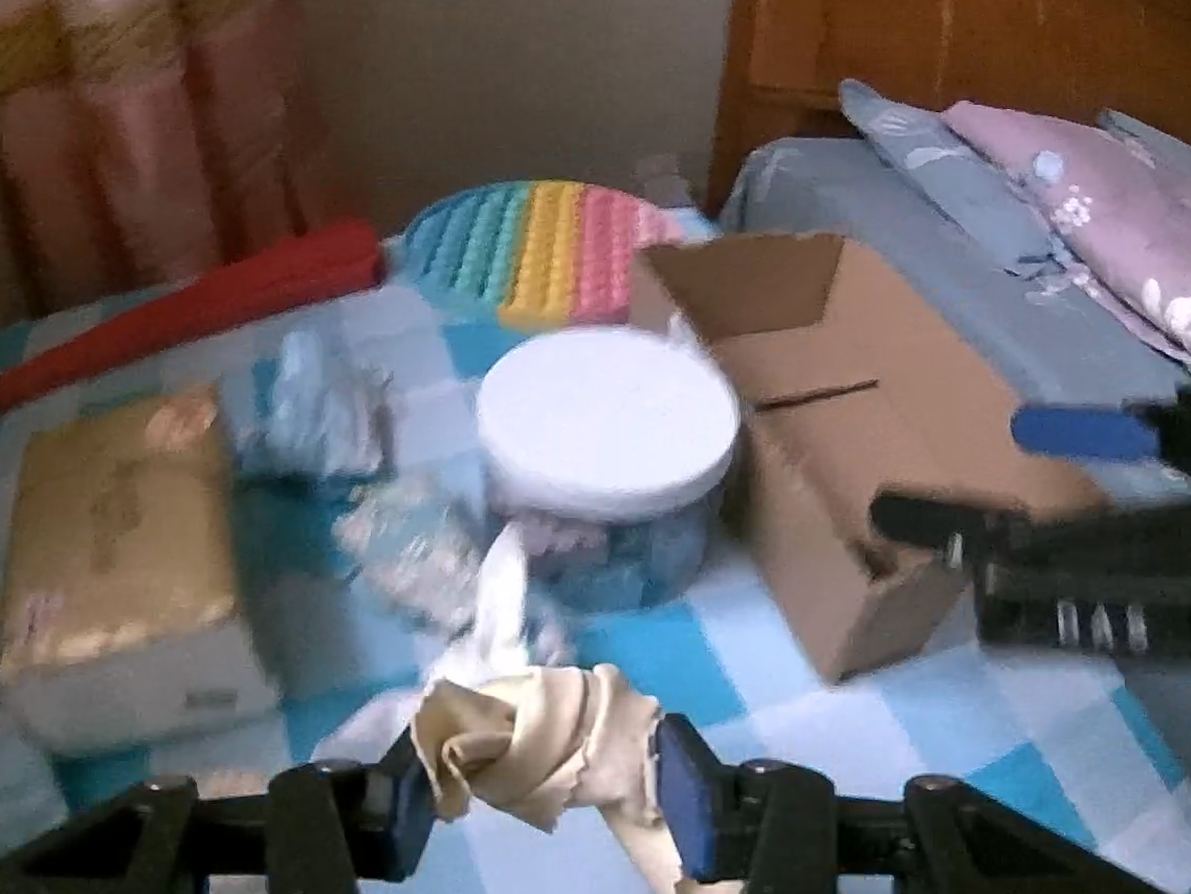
1. If the box at pixel (x=123, y=628) were shoved to the right across the picture, would it head toward the middle or the edge? Return JSON.
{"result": "the middle"}
2. If the image centre were the origin and the x-axis pointed right, would the blue checked cloth at pixel (x=1048, y=732)'s x value be positive or negative? Return JSON.
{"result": "positive"}
